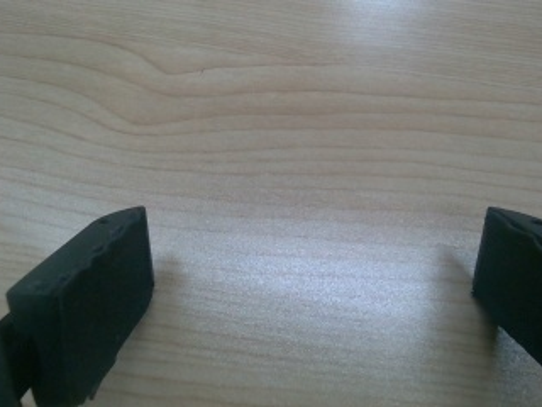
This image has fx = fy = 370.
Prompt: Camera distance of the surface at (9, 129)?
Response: 12.8cm.

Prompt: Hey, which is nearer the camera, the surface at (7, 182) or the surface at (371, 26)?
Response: The surface at (7, 182).

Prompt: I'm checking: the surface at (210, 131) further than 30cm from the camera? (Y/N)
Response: N.

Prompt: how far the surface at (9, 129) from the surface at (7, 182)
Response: 2.2cm.

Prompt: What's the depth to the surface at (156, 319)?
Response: 9.8cm.

